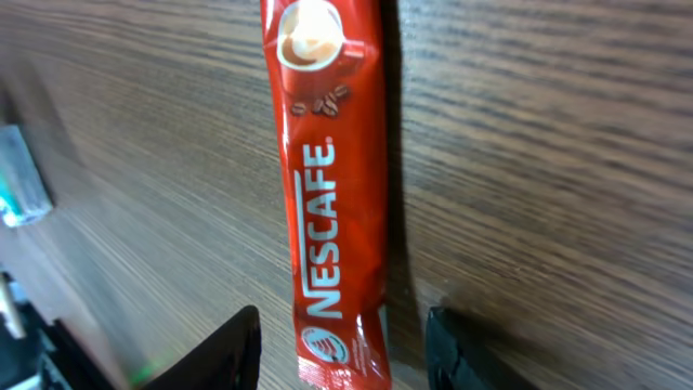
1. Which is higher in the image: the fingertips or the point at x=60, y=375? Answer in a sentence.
In the image, the fingertips appear higher than the point at x=60, y=375.
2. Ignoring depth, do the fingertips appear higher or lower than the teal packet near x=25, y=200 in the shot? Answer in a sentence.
The fingertips are lower in the shot.
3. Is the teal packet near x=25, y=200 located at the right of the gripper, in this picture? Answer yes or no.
No
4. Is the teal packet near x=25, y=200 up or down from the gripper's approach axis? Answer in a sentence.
To aim directly at the teal packet near x=25, y=200, the end effector must shift, in its own frame, down.
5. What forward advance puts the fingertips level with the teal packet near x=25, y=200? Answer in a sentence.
The axial distance from the jaws to the teal packet near x=25, y=200 is 6.7 in.
